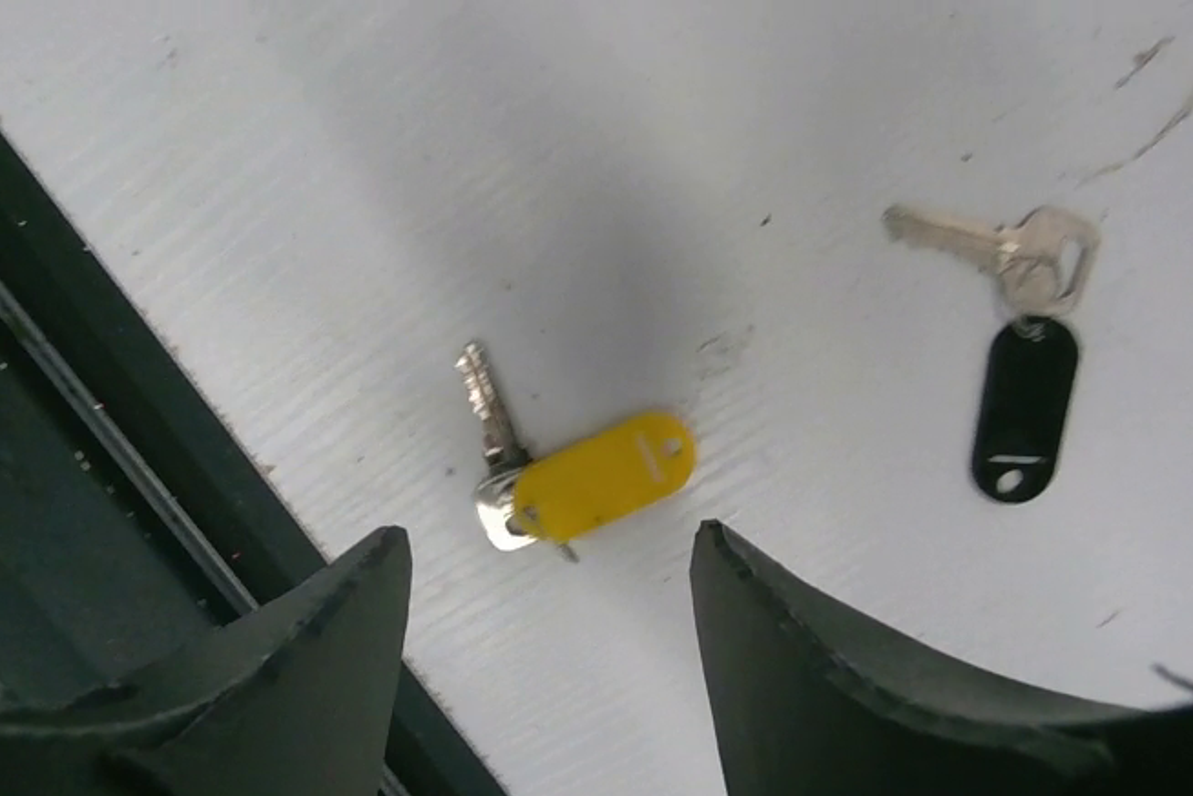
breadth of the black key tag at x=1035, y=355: 2.2 cm
